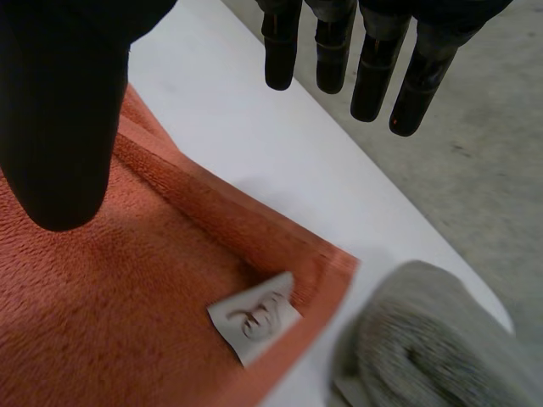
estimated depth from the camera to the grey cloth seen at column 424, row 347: 15 cm
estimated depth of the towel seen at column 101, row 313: 14 cm
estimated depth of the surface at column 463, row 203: 52 cm
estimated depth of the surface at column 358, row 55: 55 cm
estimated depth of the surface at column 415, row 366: 15 cm
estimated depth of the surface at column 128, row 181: 20 cm
